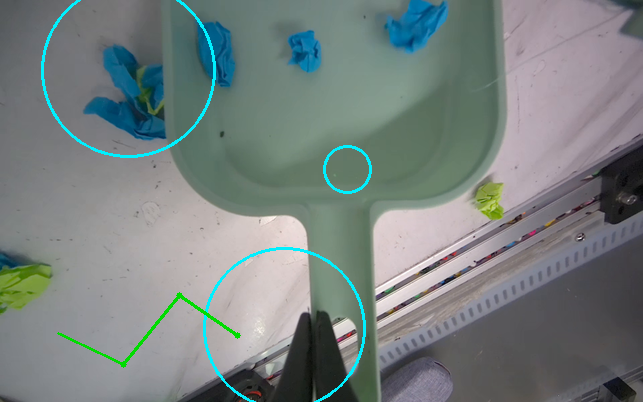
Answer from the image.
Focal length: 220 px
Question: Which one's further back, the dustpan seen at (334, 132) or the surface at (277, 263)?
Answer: the surface at (277, 263)

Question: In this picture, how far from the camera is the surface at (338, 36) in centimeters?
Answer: roughly 12.6 cm

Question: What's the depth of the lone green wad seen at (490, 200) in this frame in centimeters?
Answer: roughly 19.0 cm

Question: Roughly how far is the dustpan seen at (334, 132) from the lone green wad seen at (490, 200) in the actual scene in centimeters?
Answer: roughly 15.4 cm

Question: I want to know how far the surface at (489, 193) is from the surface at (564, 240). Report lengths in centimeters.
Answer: roughly 14.5 cm

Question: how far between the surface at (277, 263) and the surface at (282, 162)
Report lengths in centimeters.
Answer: roughly 10.4 cm

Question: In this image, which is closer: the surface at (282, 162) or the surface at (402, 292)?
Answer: the surface at (282, 162)

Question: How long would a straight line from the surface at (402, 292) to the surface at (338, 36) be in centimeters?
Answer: roughly 23.1 cm

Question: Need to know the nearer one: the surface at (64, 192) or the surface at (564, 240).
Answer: the surface at (64, 192)

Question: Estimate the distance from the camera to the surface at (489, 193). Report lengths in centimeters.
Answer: roughly 19.1 cm

